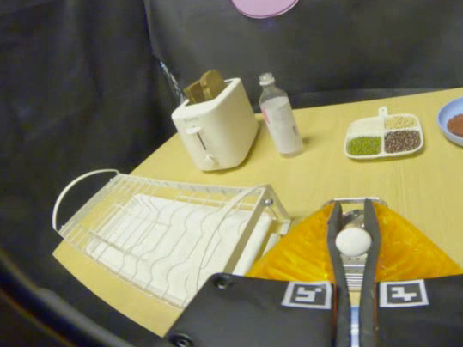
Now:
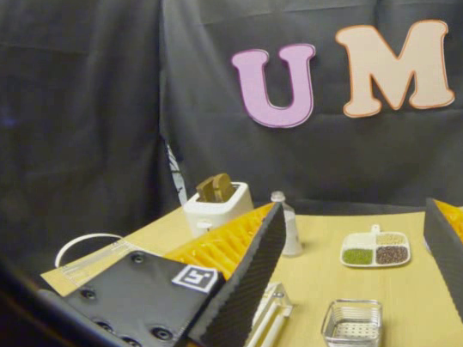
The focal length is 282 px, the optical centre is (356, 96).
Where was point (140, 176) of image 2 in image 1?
[139, 105]
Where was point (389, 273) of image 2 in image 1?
[401, 165]
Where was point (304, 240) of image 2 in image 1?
[305, 134]
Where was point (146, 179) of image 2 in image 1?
[146, 107]
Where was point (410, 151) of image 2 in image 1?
[412, 26]
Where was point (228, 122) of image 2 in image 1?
[217, 23]
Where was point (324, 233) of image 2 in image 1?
[327, 124]
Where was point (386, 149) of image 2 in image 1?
[387, 26]
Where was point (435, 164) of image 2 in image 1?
[442, 39]
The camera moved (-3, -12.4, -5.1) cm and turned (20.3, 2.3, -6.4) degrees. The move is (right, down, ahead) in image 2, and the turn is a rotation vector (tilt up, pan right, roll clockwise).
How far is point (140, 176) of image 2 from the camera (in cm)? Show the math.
In image 1: (139, 105)
Lens distortion: too large to triangulate
Estimated depth ≈ 73.8 cm
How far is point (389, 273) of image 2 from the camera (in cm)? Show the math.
In image 1: (401, 165)
Lens distortion: too large to triangulate
Estimated depth ≈ 46.1 cm
